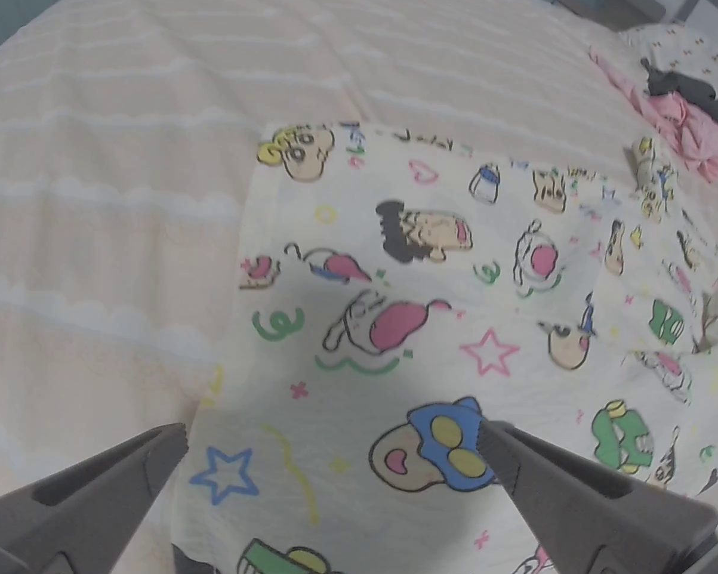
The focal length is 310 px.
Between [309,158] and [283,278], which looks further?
[309,158]

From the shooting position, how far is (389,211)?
0.603 feet

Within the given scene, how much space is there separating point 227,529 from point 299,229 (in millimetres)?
147

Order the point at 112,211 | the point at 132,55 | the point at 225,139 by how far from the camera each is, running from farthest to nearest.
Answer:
the point at 132,55 → the point at 225,139 → the point at 112,211

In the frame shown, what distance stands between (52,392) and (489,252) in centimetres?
25.7

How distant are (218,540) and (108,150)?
0.806 feet

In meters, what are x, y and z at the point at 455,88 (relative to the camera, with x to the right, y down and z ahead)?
(0.102, -0.201, 0.277)

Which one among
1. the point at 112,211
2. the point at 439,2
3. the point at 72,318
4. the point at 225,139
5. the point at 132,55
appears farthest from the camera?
the point at 439,2

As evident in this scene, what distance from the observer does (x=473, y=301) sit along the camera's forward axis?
0.170 meters

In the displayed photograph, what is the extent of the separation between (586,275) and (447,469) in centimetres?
16.9

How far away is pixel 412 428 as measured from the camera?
12.9 centimetres

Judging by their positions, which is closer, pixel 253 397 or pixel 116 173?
pixel 253 397

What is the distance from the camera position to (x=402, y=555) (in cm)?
9.8

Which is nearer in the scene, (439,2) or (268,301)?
(268,301)

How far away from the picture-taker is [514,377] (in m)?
0.143

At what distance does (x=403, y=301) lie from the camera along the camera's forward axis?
16.0 cm

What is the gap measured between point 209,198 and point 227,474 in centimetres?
14.6

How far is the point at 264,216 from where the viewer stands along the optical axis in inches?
6.47

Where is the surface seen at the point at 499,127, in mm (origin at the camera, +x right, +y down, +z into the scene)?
(136, -149, 260)

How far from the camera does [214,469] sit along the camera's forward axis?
0.111m

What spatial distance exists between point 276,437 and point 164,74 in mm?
302

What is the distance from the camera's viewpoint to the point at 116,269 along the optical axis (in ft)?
0.452

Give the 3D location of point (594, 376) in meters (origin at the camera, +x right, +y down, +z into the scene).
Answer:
(0.139, 0.053, 0.156)
